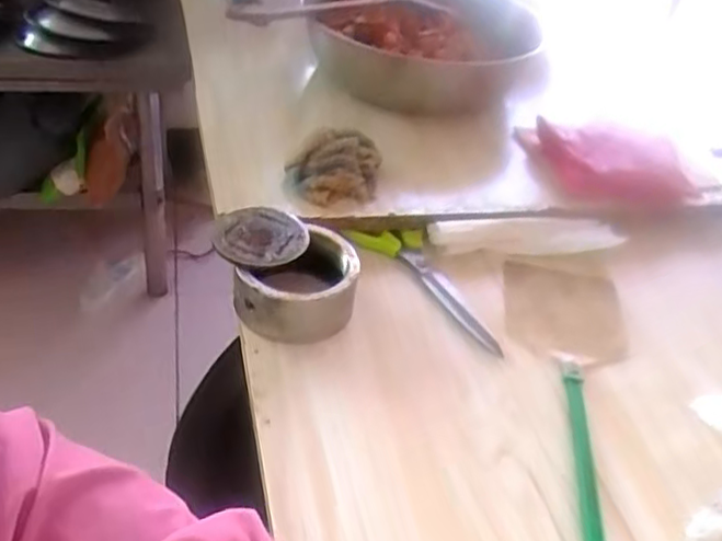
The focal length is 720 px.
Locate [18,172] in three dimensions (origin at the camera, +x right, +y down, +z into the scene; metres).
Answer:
(-0.684, -0.196, 1.416)

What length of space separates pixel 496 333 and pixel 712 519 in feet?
0.726

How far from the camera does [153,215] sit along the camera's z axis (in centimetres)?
154.3

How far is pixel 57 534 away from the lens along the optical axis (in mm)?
300

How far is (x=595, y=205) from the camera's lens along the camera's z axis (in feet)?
2.479

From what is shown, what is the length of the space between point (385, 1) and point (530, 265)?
0.391 m

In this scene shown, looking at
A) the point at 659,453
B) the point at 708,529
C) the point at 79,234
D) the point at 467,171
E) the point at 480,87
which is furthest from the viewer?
the point at 79,234

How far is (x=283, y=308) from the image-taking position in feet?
1.981

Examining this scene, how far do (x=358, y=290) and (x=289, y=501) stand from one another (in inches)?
8.47

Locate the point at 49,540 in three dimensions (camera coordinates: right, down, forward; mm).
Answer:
(-131, 113, 298)

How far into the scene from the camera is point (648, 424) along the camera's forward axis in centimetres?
58.6

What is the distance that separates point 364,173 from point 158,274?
3.280 ft

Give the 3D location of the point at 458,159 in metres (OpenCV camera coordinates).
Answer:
(0.122, -0.140, 0.914)

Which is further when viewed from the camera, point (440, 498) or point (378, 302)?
point (378, 302)

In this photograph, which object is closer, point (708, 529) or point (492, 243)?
point (708, 529)

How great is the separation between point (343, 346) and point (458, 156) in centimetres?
39.2

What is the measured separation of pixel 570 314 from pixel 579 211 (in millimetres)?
135

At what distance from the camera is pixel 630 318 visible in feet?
2.204

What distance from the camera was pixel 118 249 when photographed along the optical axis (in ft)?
5.210

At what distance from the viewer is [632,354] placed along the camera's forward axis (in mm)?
638

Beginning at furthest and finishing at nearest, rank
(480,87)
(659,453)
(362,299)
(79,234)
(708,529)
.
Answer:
(79,234)
(480,87)
(362,299)
(659,453)
(708,529)

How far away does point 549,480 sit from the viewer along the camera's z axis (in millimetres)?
523

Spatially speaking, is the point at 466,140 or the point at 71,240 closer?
the point at 466,140
